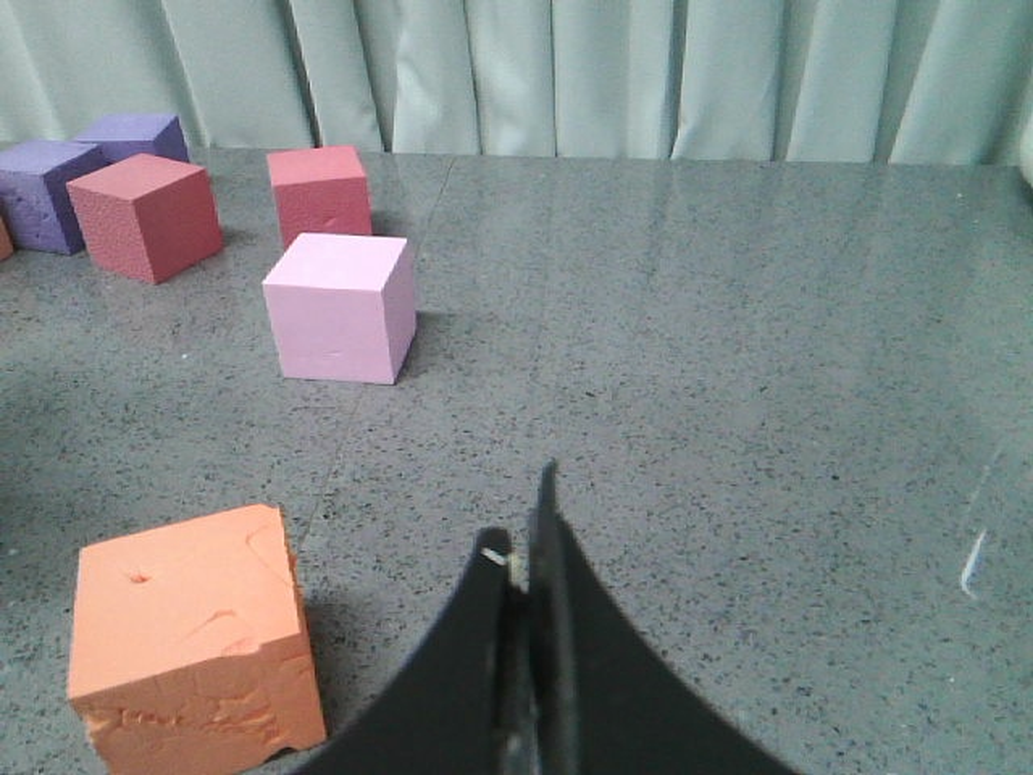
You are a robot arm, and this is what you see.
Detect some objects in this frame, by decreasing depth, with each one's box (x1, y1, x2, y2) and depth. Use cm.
- purple block: [74, 113, 189, 163]; 58.1 cm
- purple block: [0, 140, 107, 253]; 54.2 cm
- pink block: [268, 145, 371, 247]; 52.3 cm
- pink block: [68, 153, 223, 283]; 50.1 cm
- pink block: [263, 232, 416, 384]; 40.8 cm
- orange block: [68, 505, 326, 775]; 22.9 cm

